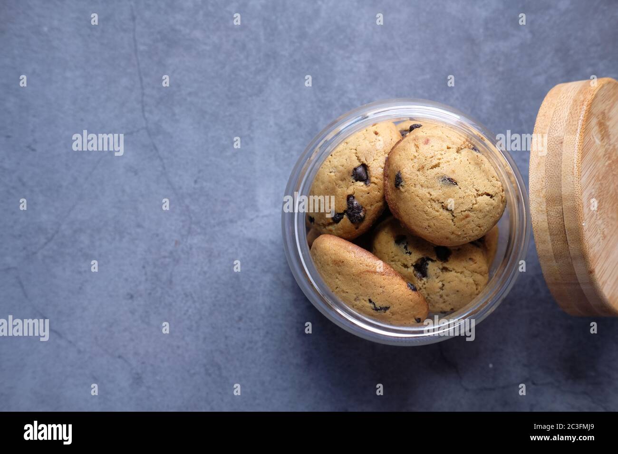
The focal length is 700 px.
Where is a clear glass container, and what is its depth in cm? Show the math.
Pixel: (506, 224)
Edge pixels: (284, 211), (527, 233)
Size in the image = √((527 − 284)² + (233 − 211)²) = 244 px
Actual size ≈ 11.4 cm
Distance from the camera = focal length × actual size / size in the image = 700 × 11.4 / 244 = 32.7 cm
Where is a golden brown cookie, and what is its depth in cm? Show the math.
Pixel: (442, 186)
Edge pixels: (398, 143), (487, 231)
Size in the image = √((487 − 398)² + (231 − 143)²) = 125 px
Actual size ≈ 5.4 cm
Distance from the camera = focal length × actual size / size in the image = 700 × 5.4 / 125 = 30.2 cm
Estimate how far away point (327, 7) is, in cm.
37.7
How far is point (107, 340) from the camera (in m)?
0.379
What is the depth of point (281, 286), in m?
0.374
